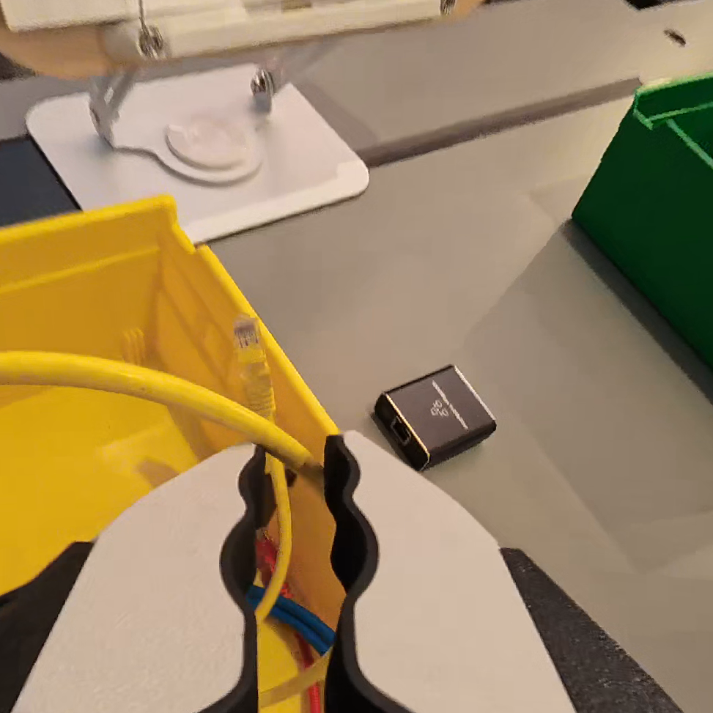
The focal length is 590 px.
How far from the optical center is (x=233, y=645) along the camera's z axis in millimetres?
69

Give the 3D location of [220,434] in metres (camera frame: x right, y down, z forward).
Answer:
(-0.079, 0.046, 0.326)

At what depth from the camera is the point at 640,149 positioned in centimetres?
49.9

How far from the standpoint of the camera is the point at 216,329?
0.957 feet

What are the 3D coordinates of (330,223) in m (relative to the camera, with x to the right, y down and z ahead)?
(-0.024, -0.094, 0.482)

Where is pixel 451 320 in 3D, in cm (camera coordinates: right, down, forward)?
(6.5, -2.0, 45.4)

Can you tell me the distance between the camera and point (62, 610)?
0.237 ft

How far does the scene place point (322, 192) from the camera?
1.624ft

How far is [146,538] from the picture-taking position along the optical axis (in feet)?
0.29

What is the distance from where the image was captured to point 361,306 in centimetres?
43.7

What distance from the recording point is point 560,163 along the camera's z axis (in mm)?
619

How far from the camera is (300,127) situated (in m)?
0.54
